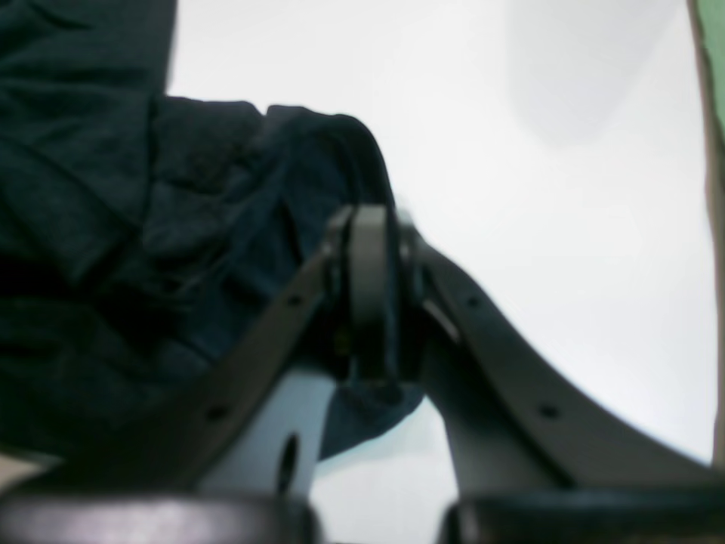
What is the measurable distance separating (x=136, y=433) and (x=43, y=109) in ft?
0.725

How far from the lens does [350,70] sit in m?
0.243

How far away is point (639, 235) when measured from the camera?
9.68 inches

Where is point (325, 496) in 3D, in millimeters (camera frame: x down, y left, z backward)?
(100, 16, -185)

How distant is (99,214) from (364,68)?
16.1 cm

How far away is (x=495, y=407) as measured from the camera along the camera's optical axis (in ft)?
0.201

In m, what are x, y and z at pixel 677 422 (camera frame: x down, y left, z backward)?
(0.084, -0.175, -0.219)

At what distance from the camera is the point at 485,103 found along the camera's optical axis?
25.2 centimetres

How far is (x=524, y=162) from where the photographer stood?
9.68 inches

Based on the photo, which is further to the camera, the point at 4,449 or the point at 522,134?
the point at 522,134

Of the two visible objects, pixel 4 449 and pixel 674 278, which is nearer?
pixel 4 449

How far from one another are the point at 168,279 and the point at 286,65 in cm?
13.7

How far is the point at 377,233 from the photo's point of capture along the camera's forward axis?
10.0 cm

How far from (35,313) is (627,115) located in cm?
35.1

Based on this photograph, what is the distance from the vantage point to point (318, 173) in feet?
0.648

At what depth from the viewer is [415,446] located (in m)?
0.196
